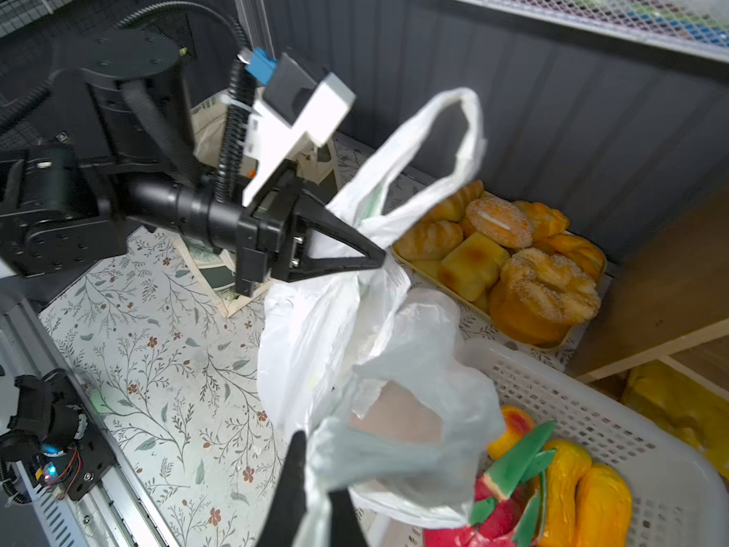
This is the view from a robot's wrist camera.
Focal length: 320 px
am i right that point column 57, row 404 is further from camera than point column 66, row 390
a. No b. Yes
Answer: a
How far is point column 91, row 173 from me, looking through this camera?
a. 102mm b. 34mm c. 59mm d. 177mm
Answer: d
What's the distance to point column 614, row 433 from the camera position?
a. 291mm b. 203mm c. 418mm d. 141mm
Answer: c
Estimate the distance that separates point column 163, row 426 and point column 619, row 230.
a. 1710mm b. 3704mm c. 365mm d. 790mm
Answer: d
